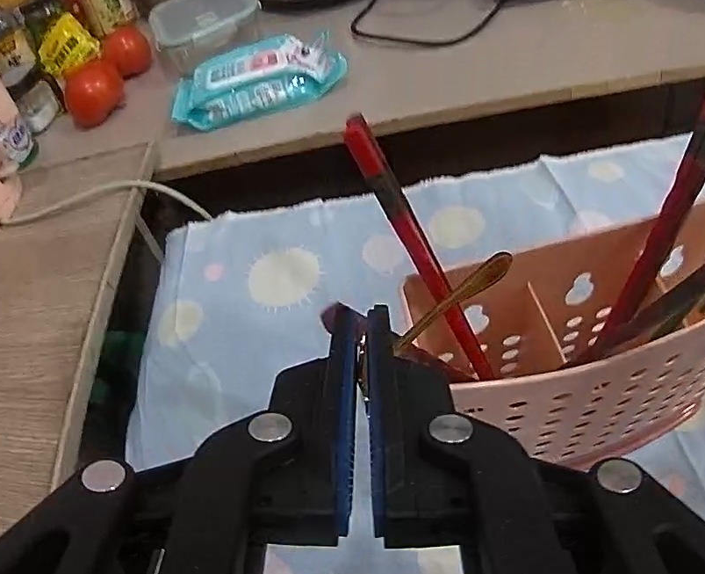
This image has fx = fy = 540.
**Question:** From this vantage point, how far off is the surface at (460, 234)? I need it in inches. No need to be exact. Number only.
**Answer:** 17

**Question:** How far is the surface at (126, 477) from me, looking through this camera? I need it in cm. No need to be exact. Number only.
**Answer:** 8

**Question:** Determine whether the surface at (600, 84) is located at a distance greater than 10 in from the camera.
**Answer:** Yes.

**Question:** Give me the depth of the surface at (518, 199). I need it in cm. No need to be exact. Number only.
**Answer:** 44

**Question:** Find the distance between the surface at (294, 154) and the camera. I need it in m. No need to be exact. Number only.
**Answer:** 0.55

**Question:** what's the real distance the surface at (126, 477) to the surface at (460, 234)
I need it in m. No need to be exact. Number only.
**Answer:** 0.38

